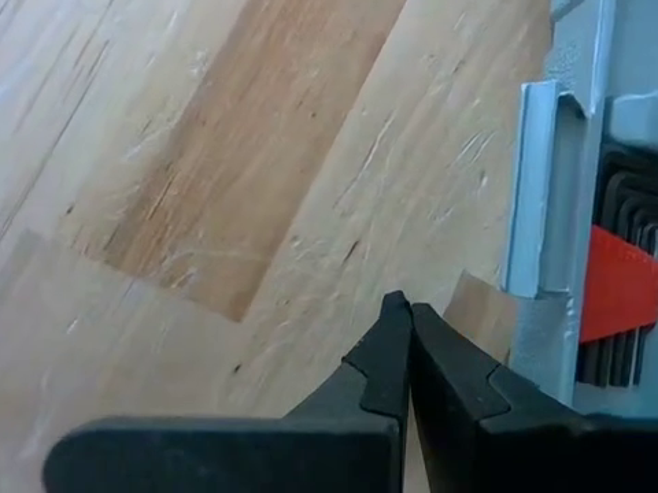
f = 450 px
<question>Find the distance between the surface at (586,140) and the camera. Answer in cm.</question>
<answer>Roughly 9.1 cm.</answer>
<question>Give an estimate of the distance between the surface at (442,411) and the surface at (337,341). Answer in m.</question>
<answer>Roughly 0.058 m.</answer>
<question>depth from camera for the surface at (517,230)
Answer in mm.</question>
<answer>Roughly 87 mm.</answer>
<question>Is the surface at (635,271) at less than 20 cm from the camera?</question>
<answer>Yes.</answer>
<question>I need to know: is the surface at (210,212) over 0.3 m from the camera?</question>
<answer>No.</answer>
